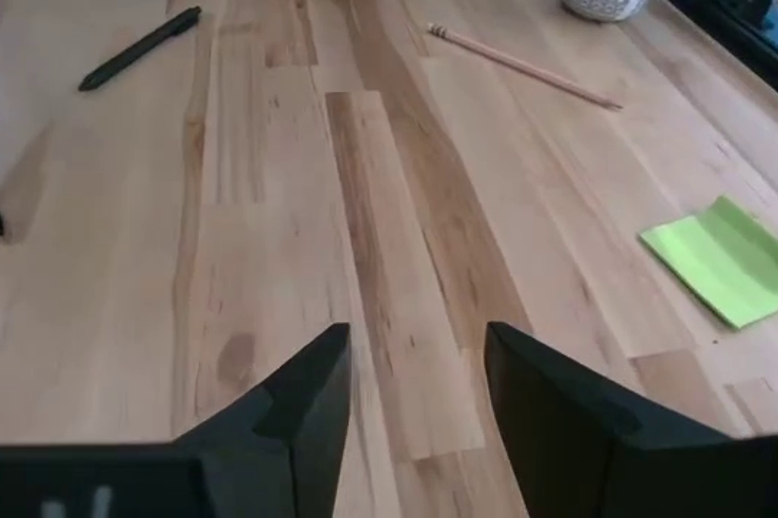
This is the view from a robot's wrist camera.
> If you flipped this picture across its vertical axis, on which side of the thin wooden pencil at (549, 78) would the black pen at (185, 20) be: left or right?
Right.
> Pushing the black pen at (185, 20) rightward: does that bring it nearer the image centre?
Yes.
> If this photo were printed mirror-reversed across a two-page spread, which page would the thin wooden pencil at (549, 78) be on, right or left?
Left.
